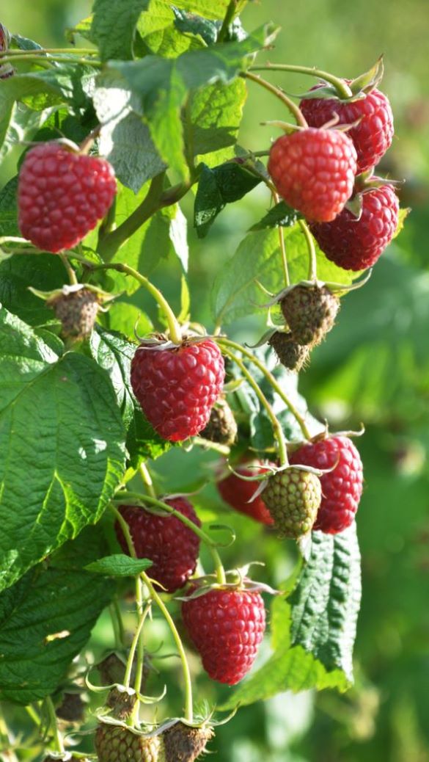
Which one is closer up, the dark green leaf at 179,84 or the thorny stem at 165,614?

the dark green leaf

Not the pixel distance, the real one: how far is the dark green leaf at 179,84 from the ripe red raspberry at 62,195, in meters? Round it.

0.04 meters

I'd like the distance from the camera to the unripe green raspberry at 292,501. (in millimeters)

429 millimeters

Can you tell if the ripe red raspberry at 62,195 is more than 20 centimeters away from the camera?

yep

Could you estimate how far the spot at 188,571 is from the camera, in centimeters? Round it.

45 centimeters

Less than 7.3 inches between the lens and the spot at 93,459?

nope

